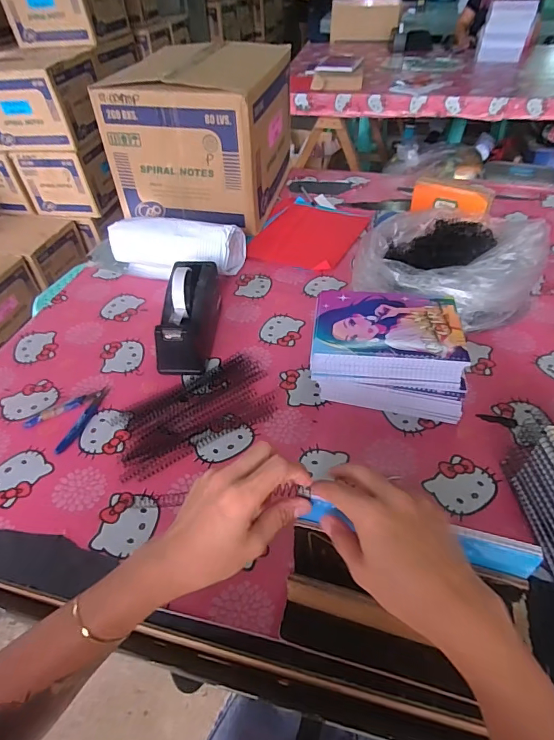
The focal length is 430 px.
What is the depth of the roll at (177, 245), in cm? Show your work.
Edge pixels: (110, 246), (246, 251)
True span ≈ 27.7 cm
Span in the image = √((246 - 110)² + (251 - 246)²) = 136 px
Distance = focal length · true span / span in the image = 430 · 27.7 / 136 = 87.6 cm
